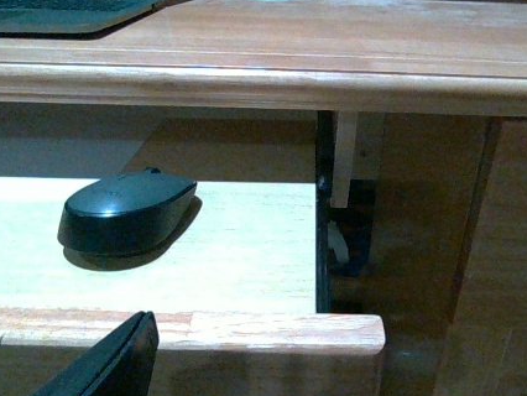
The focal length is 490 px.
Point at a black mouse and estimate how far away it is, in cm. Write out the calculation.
Position in the image: (126, 213)
Edge pixels: (63, 212), (184, 212)
Span in the image = 184 − 63 = 121 px
True span ≈ 6.7 cm
Distance = focal length × true span ÷ span in the image = 490 × 6.7 ÷ 121 = 27.1 cm
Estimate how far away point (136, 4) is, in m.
0.514
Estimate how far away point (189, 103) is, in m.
0.333
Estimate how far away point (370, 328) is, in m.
0.195
